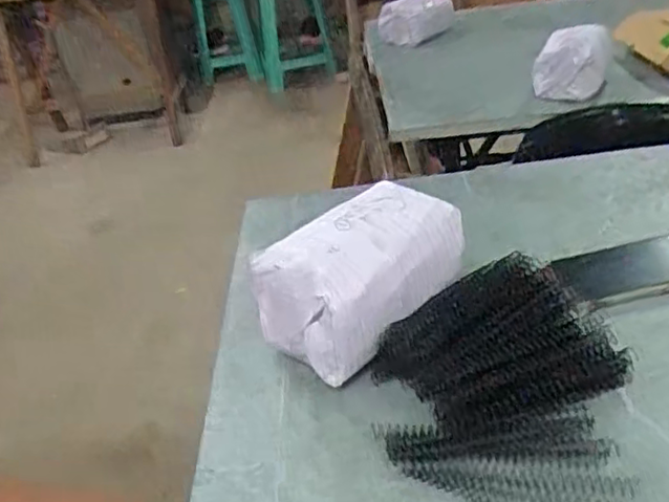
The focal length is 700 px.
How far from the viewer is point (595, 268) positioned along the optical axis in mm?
677

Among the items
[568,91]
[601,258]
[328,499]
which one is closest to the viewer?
[328,499]

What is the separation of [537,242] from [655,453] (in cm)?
32.4

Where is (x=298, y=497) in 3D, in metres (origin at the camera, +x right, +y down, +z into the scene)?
(-0.026, 0.180, 0.510)

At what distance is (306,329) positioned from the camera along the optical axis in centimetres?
59.1

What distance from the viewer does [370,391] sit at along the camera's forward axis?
583mm

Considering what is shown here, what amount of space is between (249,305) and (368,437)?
26.3 centimetres

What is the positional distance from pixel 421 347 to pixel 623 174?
1.506 ft

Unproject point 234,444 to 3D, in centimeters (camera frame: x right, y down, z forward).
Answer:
(-8.2, 15.9, 57.4)

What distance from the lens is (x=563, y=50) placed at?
1.466 meters

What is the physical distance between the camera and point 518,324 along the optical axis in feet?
1.902

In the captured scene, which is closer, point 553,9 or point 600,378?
point 600,378

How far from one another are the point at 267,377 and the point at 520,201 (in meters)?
0.400

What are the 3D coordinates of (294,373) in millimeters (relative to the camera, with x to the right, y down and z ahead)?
(-36, 109, 623)

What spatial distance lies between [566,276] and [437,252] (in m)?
0.147

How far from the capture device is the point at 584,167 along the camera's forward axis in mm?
921

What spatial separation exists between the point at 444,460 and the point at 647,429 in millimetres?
151

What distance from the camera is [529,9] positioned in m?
2.038

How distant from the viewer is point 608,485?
0.476 meters

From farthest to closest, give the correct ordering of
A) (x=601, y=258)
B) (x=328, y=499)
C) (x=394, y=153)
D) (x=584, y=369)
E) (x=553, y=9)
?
(x=553, y=9) → (x=394, y=153) → (x=601, y=258) → (x=584, y=369) → (x=328, y=499)

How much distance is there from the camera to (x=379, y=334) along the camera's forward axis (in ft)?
1.908

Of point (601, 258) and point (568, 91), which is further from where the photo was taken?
point (568, 91)

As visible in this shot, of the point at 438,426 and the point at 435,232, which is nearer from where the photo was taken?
the point at 438,426
